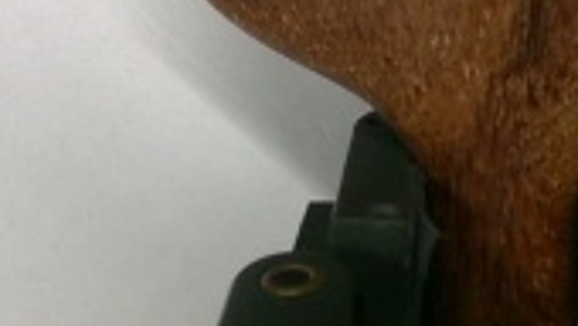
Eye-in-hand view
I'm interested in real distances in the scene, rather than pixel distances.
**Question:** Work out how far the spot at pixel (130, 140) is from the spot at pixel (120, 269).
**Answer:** 0.8 in.

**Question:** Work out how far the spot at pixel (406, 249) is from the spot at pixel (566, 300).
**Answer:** 0.8 in.

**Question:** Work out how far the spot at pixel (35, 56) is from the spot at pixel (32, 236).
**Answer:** 1.1 in.

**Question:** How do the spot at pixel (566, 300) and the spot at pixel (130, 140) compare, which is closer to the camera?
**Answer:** The spot at pixel (566, 300).

